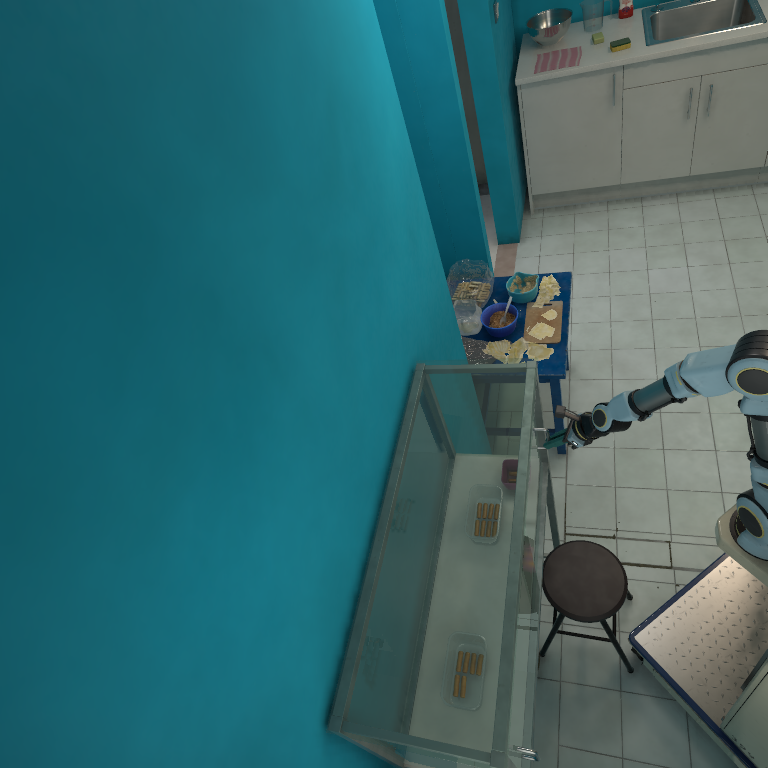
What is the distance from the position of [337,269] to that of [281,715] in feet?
2.545

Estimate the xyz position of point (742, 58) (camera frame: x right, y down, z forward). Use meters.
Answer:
(1.804, -1.638, 2.865)

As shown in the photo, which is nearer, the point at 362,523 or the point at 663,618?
the point at 362,523

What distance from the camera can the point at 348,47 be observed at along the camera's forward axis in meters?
1.163

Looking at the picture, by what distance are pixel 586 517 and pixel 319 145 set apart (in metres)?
1.943

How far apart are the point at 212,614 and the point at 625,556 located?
1.953 m

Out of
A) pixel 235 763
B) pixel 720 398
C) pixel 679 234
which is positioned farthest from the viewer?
pixel 679 234

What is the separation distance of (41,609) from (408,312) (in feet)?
3.730

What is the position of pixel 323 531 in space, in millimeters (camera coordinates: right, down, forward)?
(-110, 269, 1038)

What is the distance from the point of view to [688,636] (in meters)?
1.877

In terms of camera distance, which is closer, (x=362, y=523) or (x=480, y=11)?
(x=362, y=523)

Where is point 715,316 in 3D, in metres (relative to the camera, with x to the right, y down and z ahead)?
(1.669, -0.340, 2.867)

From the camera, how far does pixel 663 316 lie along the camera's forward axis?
2.960 meters

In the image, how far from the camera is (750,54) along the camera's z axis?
284.4 cm

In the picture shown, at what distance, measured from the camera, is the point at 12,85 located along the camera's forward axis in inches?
19.42

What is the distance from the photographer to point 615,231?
3.484m

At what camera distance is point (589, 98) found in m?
3.170

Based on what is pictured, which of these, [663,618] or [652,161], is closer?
[663,618]

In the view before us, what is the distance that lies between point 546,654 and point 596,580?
0.518 metres

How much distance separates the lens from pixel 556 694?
2.018 meters

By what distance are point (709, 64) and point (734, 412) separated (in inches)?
71.38

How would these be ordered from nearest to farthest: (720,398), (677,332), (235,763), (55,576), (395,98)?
(55,576)
(235,763)
(395,98)
(720,398)
(677,332)

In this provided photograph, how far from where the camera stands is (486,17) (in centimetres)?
271.6
